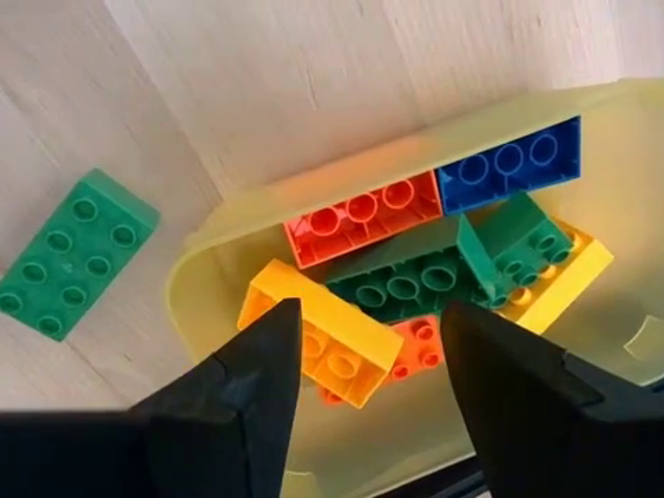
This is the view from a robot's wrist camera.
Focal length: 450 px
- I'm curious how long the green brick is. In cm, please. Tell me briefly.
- It's about 6.6cm long.
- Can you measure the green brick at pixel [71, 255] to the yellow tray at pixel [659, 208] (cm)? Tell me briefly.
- approx 23.0cm
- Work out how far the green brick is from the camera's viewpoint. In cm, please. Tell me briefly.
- I'd say 17.1cm.
